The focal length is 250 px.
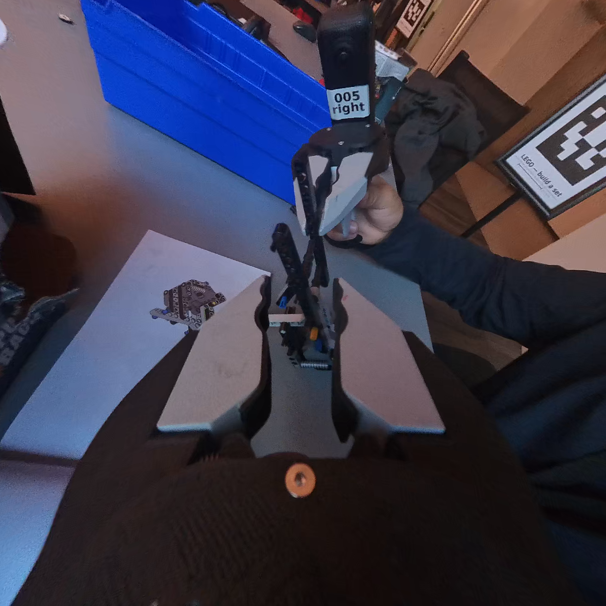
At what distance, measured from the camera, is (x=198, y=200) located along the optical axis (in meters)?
0.301

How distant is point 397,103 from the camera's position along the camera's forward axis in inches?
39.20

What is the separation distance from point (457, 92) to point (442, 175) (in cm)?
27.7

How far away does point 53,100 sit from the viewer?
283 mm

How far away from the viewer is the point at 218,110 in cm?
29.6

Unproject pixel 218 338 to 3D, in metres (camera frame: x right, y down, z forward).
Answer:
(-0.030, 0.012, 0.090)

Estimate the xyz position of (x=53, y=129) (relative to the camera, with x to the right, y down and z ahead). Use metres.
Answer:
(-0.257, -0.180, 0.263)

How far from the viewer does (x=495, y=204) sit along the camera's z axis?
357.8cm

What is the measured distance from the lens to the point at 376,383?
74 mm

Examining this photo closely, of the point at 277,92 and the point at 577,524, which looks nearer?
the point at 577,524

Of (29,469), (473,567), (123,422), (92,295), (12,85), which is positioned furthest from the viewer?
(12,85)

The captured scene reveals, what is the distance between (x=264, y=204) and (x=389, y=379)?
0.331m

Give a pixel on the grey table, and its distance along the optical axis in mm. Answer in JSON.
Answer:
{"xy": [137, 170], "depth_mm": 284}

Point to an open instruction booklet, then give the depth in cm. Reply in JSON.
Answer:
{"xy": [124, 334], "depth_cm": 19.3}

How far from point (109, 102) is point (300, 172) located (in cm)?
32.7

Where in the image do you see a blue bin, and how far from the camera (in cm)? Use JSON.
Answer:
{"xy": [203, 82], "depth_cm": 27.6}

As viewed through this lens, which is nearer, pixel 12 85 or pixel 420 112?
pixel 12 85

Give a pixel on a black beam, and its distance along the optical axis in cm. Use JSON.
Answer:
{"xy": [290, 259], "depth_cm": 13.5}

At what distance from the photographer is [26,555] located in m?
0.112

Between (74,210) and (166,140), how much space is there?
0.169 m

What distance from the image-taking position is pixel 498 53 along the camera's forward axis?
4111 millimetres
